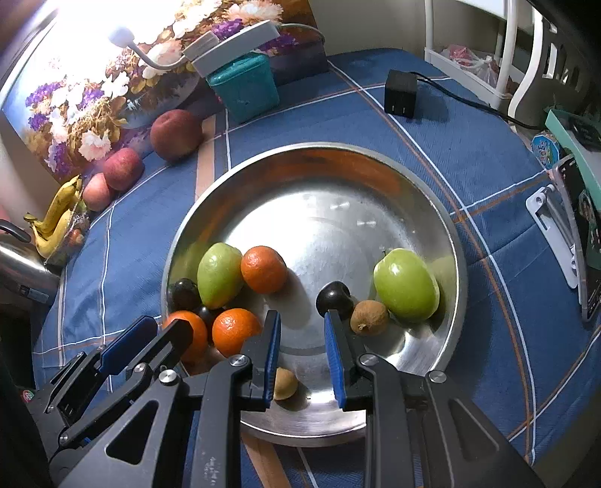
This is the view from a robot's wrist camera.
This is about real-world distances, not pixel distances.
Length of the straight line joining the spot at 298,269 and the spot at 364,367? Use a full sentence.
The straight-line distance between the spot at 298,269 and the spot at 364,367 is 0.118 meters.

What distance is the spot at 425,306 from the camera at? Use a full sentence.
The distance between the lens and the spot at 425,306 is 0.122 meters.

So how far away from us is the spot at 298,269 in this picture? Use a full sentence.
From the viewpoint of this photo, the spot at 298,269 is 0.186 meters away.

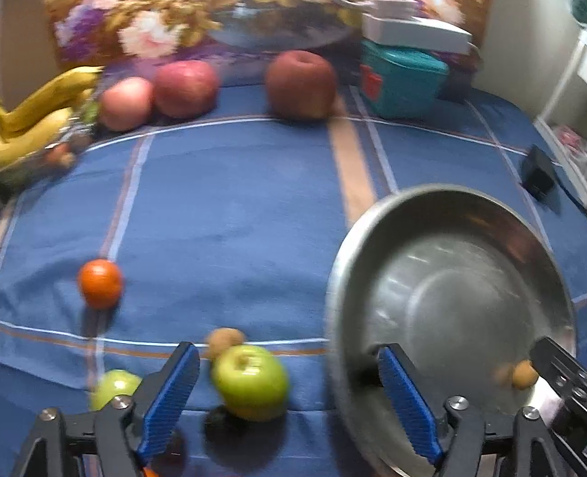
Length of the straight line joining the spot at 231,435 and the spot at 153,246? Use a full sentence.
The straight-line distance between the spot at 231,435 and the spot at 153,246 is 0.151 meters.

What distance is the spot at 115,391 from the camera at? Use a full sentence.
The distance between the lens and the spot at 115,391 is 0.120 meters.

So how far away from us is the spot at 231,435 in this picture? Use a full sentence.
From the viewpoint of this photo, the spot at 231,435 is 0.127 meters away.

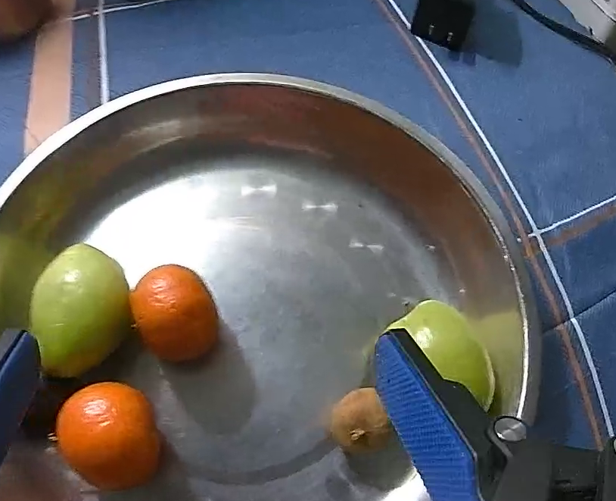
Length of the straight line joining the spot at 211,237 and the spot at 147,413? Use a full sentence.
The straight-line distance between the spot at 211,237 and the spot at 147,413 is 0.087 meters.

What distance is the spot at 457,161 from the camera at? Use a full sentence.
The distance between the lens and the spot at 457,161 is 0.197 meters.

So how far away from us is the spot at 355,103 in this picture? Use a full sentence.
From the viewpoint of this photo, the spot at 355,103 is 0.204 meters away.

